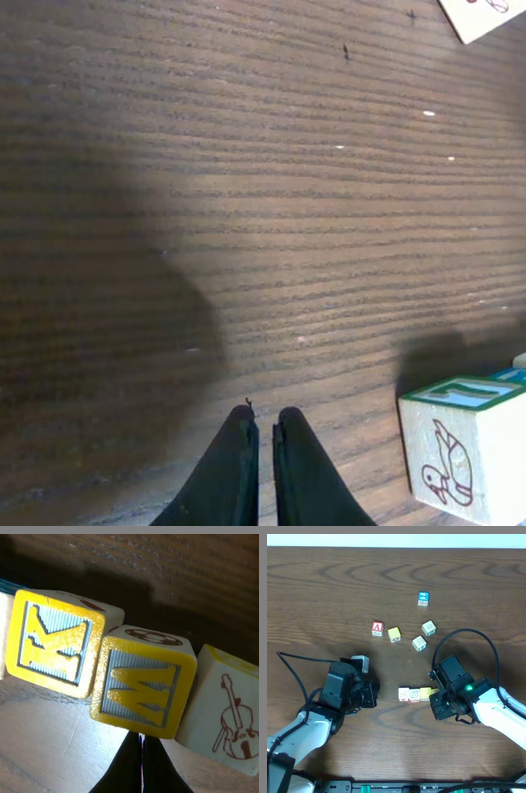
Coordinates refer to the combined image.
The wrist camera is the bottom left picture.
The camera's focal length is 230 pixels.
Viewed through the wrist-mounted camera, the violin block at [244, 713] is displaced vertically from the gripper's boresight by 0.028 m up.
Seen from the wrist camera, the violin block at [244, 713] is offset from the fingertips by 0.033 m right.
